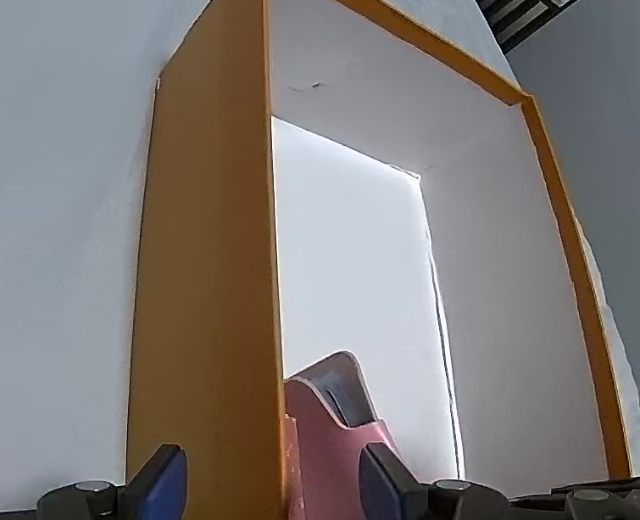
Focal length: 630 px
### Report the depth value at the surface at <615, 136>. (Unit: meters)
Roughly 1.314 m from the viewpoint.

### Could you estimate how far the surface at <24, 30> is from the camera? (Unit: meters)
0.313 m from the camera.

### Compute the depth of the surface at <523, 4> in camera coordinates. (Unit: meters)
I'd say 1.312 m.

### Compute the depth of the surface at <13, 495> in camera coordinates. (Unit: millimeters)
Looks like 210 mm.

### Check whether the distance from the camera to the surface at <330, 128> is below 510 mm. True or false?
True

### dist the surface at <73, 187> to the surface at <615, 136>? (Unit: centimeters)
Just about 132.0 cm.

